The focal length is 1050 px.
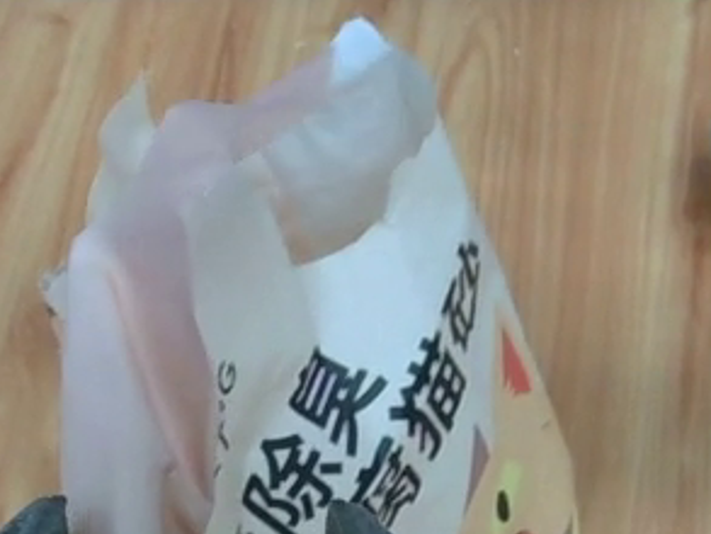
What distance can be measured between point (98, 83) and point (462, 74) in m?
0.205

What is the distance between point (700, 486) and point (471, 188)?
0.182m

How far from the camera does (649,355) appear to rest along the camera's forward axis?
18.92 inches

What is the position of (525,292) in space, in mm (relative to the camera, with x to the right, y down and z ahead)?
(76, 13, 504)

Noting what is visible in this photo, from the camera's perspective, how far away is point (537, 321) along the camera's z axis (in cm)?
49.5

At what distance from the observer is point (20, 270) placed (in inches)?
21.22

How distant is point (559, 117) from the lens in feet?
1.851

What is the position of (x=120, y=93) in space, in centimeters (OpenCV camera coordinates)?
(-13.6, -9.9, 60.5)

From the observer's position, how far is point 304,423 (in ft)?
0.606

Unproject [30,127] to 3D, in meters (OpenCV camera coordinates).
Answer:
(-0.188, -0.081, 0.597)

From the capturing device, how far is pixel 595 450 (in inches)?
17.99

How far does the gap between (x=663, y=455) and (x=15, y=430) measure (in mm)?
292

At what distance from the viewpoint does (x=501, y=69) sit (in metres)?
0.586

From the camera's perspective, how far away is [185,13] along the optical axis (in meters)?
0.637

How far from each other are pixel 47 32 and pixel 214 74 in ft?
0.388

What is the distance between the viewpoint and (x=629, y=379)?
475mm
